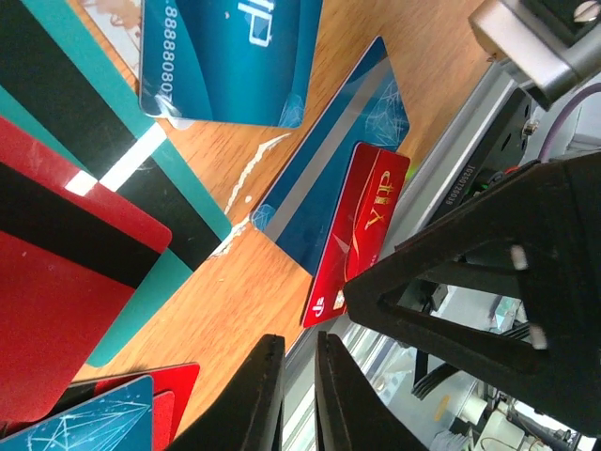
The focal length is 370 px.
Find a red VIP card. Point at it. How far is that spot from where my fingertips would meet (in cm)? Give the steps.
Where the fingertips would meet: at (300, 353), depth: about 9.5 cm
Red VIP card: at (377, 174), depth: about 16.6 cm
Forward = object depth - fingertip depth = 16.6 - 9.5 = 7.1 cm
Right of the fingertips: about 3.5 cm
Down from the fingertips: about -5.6 cm
Straight-line distance = sqrt(forward^2 + right^2 + down^2) = sqrt(7.1^2 + 3.5^2 + (-5.6)^2) = 9.7 cm
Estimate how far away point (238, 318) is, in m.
0.13
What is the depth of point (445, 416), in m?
0.51
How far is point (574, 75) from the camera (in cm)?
10.4
